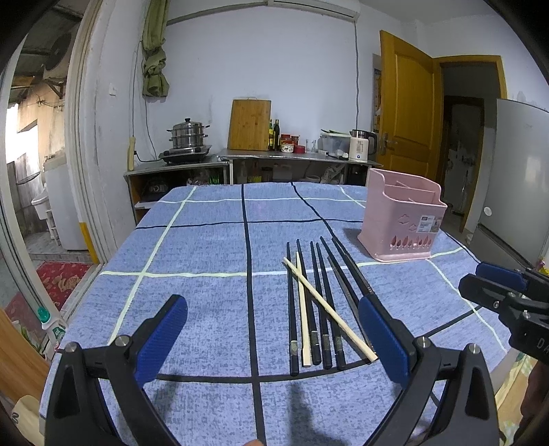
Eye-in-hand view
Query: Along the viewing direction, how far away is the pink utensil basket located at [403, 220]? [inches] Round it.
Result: 12 in
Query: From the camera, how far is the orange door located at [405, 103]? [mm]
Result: 1237 mm
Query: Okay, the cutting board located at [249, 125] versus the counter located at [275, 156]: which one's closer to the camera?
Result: The counter
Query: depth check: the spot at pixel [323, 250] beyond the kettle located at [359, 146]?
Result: No
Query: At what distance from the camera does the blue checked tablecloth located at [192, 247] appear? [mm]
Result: 343 mm
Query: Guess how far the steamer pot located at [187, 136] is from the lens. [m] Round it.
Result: 1.25 m
